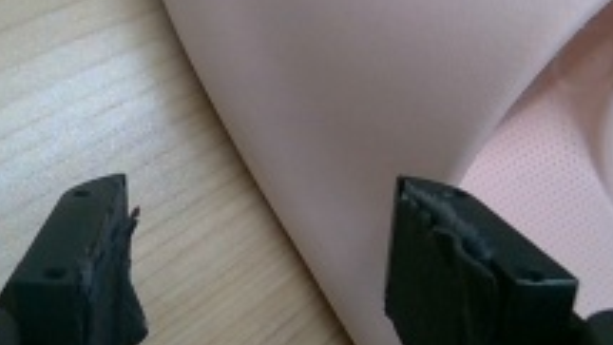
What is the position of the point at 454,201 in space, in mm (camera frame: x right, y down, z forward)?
(21, 4, 97)

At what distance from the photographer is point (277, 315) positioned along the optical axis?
15.5cm

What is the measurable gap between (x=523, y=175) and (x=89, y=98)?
12.1 cm

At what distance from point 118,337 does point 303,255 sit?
3.02 inches

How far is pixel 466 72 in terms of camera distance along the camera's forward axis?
123 mm

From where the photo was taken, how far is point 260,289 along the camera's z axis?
154 mm

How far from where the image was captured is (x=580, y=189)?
0.188m

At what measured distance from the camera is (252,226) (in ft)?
0.521

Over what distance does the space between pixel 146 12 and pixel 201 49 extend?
0.022 meters

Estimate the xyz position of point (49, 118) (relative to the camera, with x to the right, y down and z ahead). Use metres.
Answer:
(-0.061, -0.013, 0.140)

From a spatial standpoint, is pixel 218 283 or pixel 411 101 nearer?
pixel 411 101

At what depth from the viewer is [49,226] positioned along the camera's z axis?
82mm

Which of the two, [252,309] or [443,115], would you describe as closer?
[443,115]

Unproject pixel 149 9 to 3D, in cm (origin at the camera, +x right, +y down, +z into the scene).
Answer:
(-4.2, -4.4, 16.4)

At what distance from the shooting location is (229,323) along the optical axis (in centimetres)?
14.7

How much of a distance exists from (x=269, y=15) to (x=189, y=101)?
0.112 feet

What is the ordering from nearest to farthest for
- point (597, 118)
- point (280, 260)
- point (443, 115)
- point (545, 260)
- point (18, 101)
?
point (545, 260) < point (443, 115) < point (18, 101) < point (280, 260) < point (597, 118)

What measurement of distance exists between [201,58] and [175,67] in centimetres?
1.1

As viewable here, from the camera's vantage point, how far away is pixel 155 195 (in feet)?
0.486

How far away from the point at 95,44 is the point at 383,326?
98mm

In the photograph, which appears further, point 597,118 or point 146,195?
point 597,118

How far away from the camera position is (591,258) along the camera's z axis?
0.186 meters

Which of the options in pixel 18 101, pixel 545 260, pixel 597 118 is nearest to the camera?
pixel 545 260
